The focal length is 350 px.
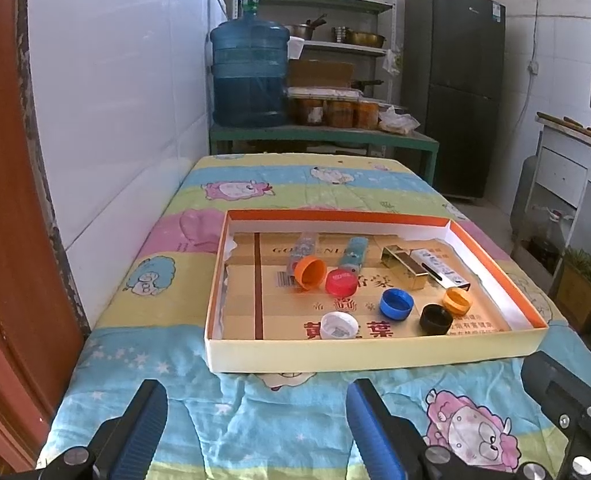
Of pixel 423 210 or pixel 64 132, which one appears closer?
pixel 64 132

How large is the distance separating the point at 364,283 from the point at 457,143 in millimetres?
2135

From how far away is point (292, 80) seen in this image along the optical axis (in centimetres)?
118.6

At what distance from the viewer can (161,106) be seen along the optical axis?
51.4 cm

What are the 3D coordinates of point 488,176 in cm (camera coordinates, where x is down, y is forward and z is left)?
(-50.4, 228.4, -141.4)

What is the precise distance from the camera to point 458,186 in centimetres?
223.9

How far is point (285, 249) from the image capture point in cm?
39.8

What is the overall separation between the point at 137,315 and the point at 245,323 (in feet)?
0.320

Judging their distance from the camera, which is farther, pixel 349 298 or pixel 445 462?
pixel 349 298

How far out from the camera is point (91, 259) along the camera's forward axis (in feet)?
0.911

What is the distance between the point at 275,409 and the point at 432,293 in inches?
8.24

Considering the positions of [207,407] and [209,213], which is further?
[209,213]

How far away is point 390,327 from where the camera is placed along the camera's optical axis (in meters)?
0.291

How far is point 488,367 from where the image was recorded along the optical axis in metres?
0.248

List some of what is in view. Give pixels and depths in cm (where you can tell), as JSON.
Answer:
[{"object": "gold box", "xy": [406, 266], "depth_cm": 34.6}, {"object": "dark fridge", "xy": [455, 88], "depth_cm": 192.0}, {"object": "blue water jug", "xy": [248, 71]}, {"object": "shallow cardboard tray", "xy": [372, 349], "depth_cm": 23.4}, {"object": "cartoon-print cloth", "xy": [274, 467], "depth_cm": 17.1}]

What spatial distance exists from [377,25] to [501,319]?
243.6 centimetres

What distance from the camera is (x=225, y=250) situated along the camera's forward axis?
1.202ft

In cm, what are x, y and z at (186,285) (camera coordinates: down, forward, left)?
(4.4, 33.0, 10.6)
